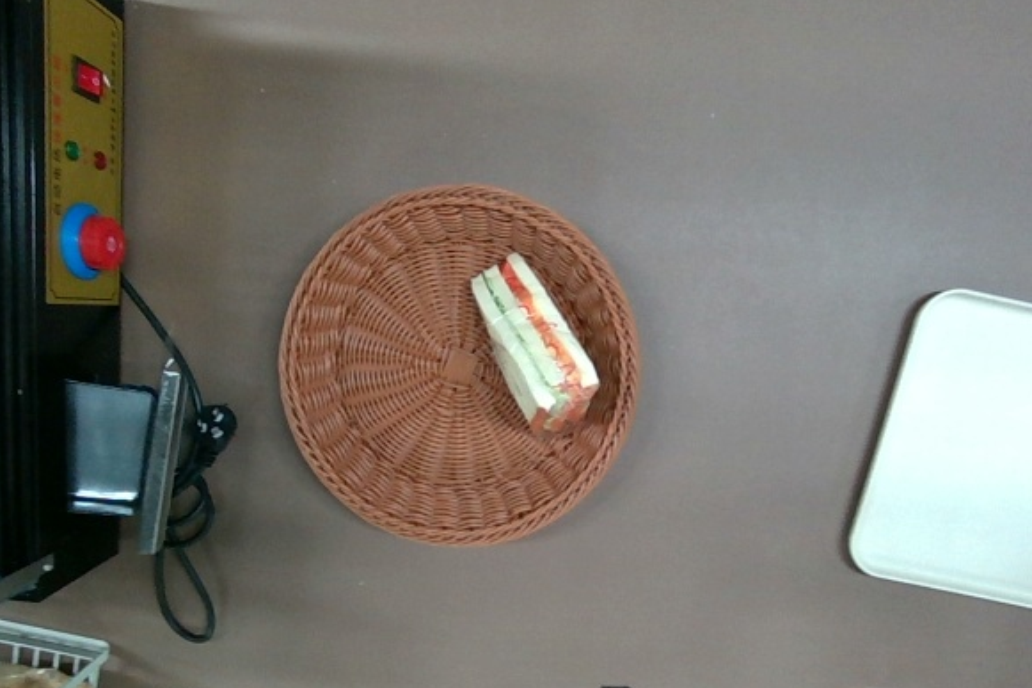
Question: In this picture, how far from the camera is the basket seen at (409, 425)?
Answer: 60.9cm

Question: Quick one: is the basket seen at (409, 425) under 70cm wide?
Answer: yes

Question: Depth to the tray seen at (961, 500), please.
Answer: 62.2cm

